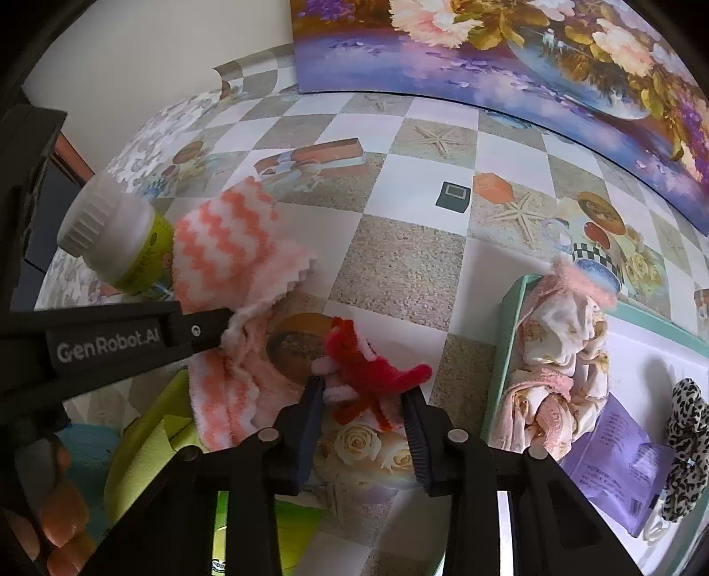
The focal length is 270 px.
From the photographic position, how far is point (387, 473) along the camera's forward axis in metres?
0.12

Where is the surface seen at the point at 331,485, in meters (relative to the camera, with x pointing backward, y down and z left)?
(-0.116, 0.087, 0.014)

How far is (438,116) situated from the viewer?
0.20 metres

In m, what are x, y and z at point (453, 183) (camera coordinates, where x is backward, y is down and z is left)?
(-0.165, -0.089, -0.065)

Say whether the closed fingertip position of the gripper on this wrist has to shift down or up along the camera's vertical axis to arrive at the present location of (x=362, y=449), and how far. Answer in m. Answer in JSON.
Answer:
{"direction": "down", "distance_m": 0.030}

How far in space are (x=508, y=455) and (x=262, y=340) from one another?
0.13 meters

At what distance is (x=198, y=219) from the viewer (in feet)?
0.41

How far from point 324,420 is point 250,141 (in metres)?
0.26

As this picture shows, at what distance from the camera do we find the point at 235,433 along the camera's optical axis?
0.11 meters

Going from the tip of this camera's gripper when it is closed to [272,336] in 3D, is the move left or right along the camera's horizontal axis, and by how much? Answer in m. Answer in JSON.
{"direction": "left", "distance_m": 0.050}

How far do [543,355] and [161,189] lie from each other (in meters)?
0.36

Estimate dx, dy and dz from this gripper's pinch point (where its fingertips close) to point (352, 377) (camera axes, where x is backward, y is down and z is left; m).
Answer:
(0.017, -0.009, 0.004)

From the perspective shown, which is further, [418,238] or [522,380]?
[418,238]

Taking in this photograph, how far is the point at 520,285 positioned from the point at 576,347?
0.04 m

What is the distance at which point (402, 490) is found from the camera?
11.1cm

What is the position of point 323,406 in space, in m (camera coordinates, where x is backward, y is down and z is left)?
(-0.107, 0.039, 0.015)

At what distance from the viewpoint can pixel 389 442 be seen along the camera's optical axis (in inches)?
4.74

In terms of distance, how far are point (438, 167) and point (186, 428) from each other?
0.23 m

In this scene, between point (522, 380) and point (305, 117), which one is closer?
point (522, 380)

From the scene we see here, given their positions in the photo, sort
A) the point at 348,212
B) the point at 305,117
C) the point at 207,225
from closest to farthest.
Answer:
the point at 207,225 < the point at 348,212 < the point at 305,117

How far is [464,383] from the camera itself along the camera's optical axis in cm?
12.5

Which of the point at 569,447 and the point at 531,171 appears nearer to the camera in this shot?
the point at 569,447

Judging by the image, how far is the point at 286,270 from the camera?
0.14 metres

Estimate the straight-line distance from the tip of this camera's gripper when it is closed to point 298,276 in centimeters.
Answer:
6.6

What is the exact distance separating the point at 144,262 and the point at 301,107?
23.4cm

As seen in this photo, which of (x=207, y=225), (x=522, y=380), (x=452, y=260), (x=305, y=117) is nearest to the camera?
(x=522, y=380)

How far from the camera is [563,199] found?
151 mm
